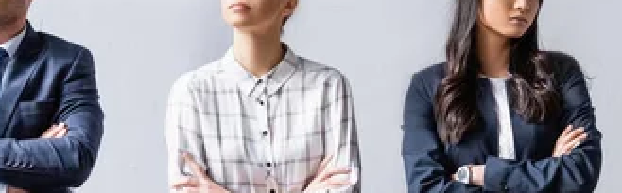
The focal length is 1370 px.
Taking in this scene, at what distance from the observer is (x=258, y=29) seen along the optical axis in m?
3.40

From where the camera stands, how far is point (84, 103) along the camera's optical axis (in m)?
3.36

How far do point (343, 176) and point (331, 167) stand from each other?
5 cm

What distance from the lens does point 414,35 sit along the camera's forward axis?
14.7 ft

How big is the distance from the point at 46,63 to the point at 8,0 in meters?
0.18

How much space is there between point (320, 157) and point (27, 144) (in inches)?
28.0

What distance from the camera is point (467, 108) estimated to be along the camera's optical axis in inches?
135

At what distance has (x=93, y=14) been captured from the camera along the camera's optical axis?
445 centimetres

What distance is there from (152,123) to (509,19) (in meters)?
1.50

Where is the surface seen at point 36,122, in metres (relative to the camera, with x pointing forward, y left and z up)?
(3.33, 0.66, -0.06)

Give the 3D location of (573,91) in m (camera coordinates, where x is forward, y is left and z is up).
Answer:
(3.46, -0.67, 0.01)

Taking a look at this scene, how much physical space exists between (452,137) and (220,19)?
49.9 inches

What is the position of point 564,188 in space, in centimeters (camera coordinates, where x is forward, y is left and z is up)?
(327, -60, -22)

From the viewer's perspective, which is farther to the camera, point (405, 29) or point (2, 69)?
point (405, 29)

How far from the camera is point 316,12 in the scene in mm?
4478

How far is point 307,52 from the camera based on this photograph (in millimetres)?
4477

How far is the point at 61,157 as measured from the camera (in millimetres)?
3221

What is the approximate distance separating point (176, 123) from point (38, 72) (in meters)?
0.36

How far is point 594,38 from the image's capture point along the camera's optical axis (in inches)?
177

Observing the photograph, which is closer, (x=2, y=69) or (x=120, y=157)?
(x=2, y=69)

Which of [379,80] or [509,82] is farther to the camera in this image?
[379,80]
